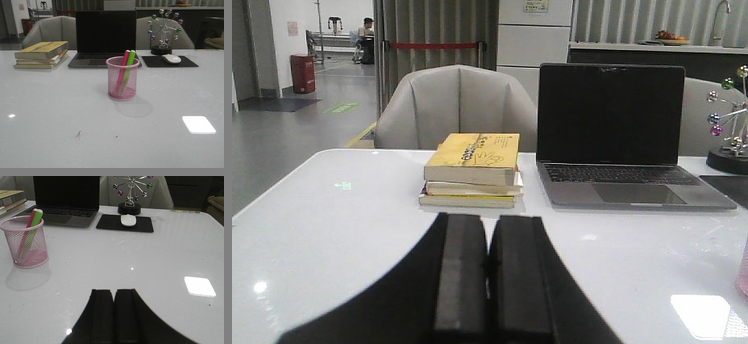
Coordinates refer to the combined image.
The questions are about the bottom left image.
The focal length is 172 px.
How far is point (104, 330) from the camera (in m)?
0.08
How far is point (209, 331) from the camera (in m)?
0.28
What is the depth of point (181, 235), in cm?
59.4
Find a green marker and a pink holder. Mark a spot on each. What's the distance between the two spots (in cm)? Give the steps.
Green marker: at (36, 218), depth ~ 40.1 cm
Pink holder: at (25, 242), depth ~ 37.9 cm
Offset in the image plane ~ 6.0 cm
Depth offset = 40.1 - 37.9 = 2.2 cm
Distance = sqrt(offset in the image plane**2 + depth offset**2) = sqrt(6.0**2 + 2.2**2) = 6.4 cm
